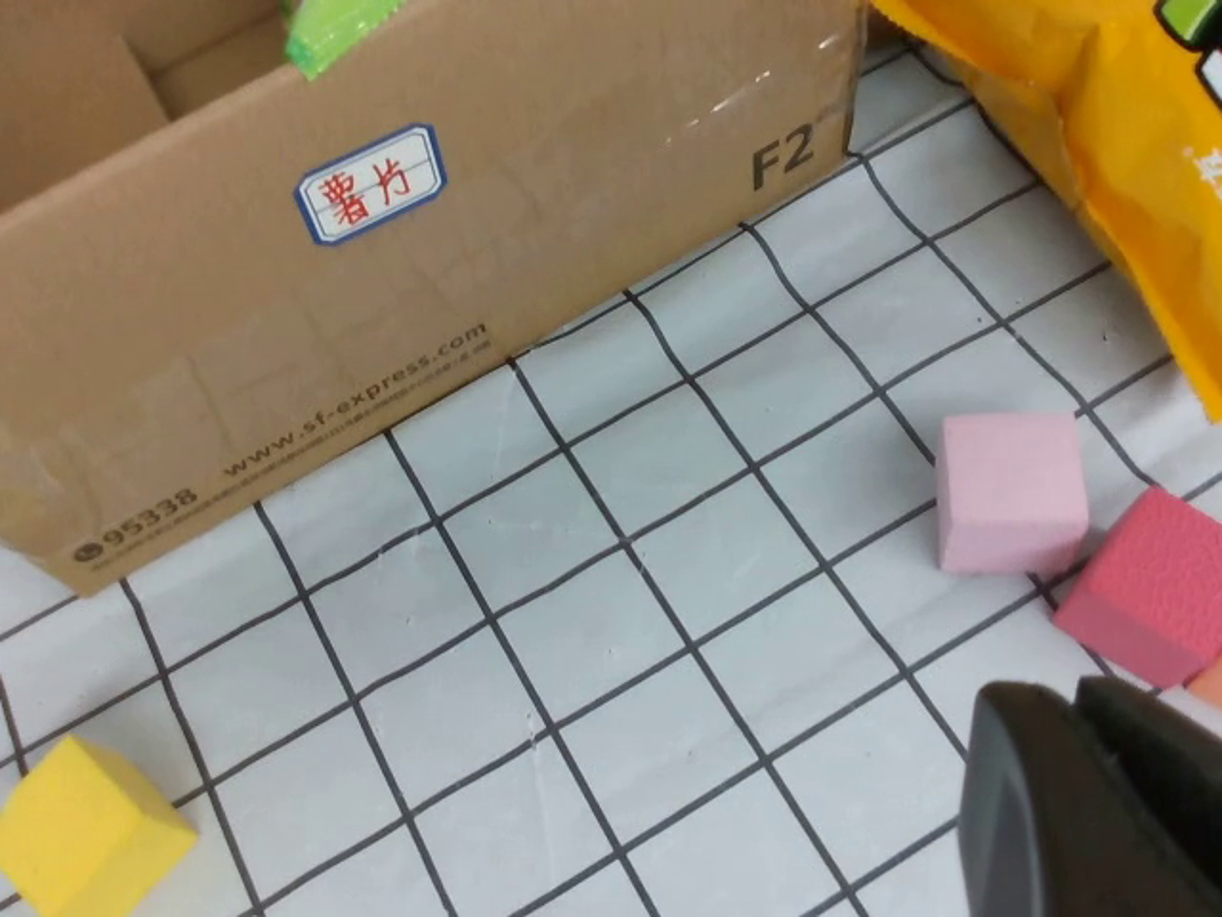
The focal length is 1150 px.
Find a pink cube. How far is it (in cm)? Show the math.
Position in the image: (1012, 493)
Edges: (1012, 413), (1012, 574)
Span in the image = 574 - 413 = 161 px
Real span ≈ 4.8 cm
Distance = focal length × real span / span in the image = 1150 × 4.8 / 161 = 34.3 cm
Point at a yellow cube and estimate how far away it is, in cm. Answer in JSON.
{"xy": [86, 824], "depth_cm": 31.5}
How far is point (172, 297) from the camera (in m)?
0.291
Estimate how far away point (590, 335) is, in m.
0.410
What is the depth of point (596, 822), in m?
0.335
